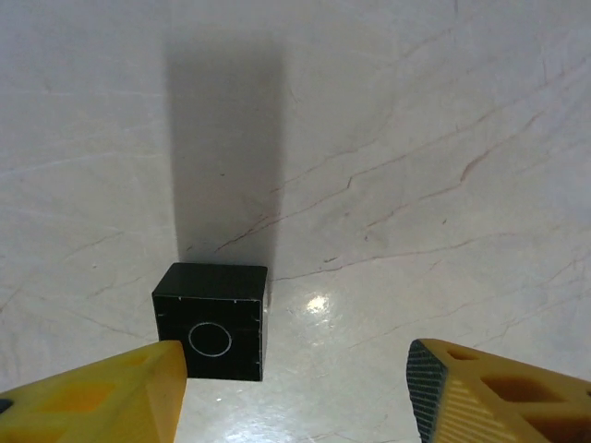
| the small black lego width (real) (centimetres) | 3.2 |
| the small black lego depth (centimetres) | 10.7 |
